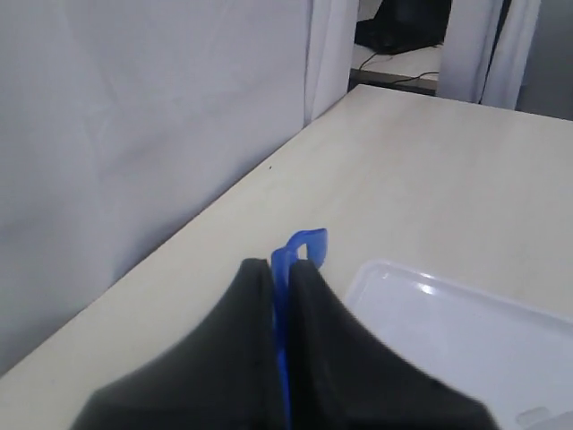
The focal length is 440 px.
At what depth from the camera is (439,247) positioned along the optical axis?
0.543m

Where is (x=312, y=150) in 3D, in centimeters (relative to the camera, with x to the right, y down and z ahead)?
(4.8, -7.6, 76.3)

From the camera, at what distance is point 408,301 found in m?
0.469

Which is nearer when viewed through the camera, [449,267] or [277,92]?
[449,267]

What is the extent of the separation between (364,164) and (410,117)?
0.215 m

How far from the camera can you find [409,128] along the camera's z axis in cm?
82.5

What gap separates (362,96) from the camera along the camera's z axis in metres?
0.969

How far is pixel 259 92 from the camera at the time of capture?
0.687 m

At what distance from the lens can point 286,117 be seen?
2.593 feet

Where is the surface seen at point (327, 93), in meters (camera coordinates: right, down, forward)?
(0.085, -0.203, 0.884)

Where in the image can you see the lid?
(303,247)

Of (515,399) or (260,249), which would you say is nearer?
(515,399)

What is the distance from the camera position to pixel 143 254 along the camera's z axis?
553mm

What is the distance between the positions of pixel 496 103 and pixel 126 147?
843 mm

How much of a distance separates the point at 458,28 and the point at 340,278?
69.7cm

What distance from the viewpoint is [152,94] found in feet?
1.622

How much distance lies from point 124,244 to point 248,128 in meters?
0.268

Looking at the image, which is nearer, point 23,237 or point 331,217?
point 23,237
